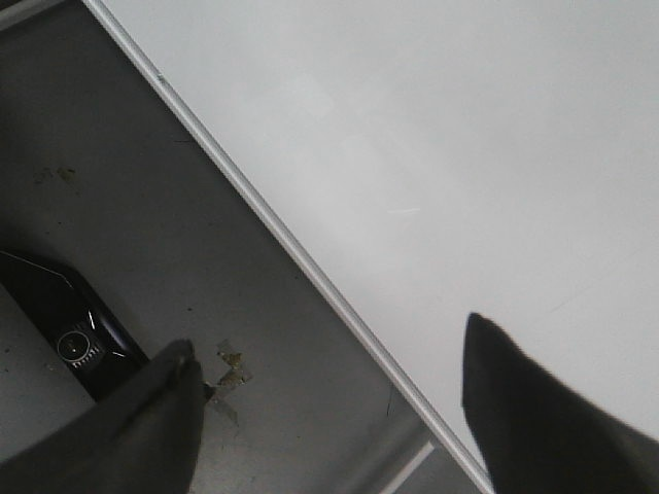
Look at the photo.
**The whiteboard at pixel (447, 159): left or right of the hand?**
right

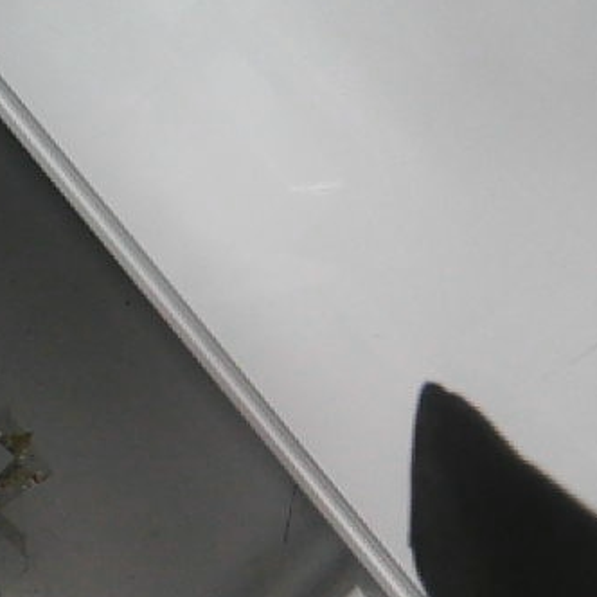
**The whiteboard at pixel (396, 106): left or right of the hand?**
right

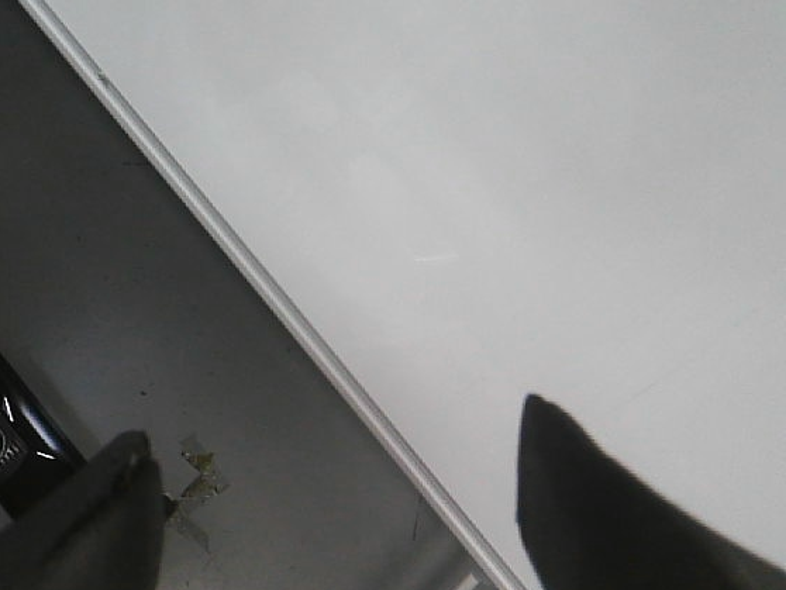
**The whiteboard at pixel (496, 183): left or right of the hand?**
right

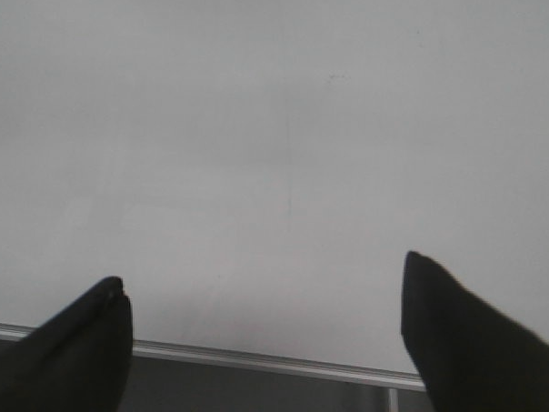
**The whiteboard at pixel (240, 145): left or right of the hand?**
left

